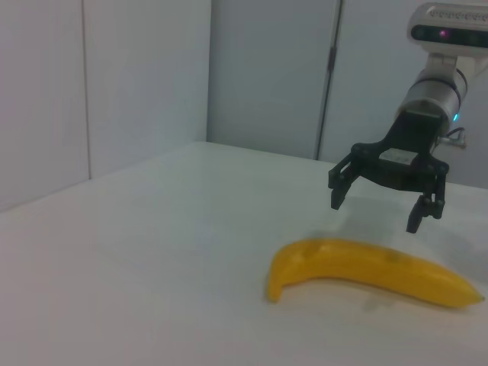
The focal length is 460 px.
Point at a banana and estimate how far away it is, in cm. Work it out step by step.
Location: (366, 270)
Edge pixels: (269, 269), (459, 275)
Span in the image = √((459 − 269)² + (275 − 269)²) = 190 px
Real span ≈ 17.4 cm
Distance = focal length × real span / span in the image = 460 × 17.4 / 190 = 42.1 cm
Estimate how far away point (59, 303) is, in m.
0.388
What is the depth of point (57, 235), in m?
0.507
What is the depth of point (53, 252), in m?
0.473
